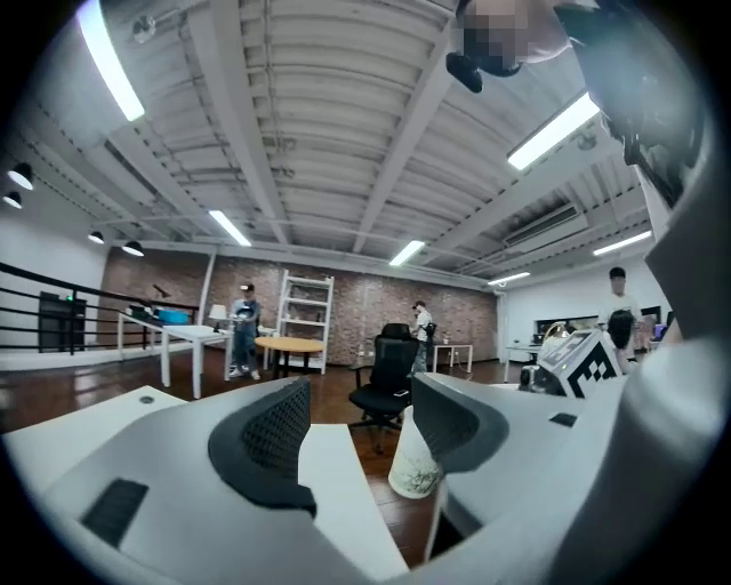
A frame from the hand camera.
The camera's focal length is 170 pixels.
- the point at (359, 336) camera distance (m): 4.08
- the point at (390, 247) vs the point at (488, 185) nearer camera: point at (488, 185)
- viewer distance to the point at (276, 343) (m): 2.03
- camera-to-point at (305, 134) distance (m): 1.44
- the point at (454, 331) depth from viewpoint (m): 4.68
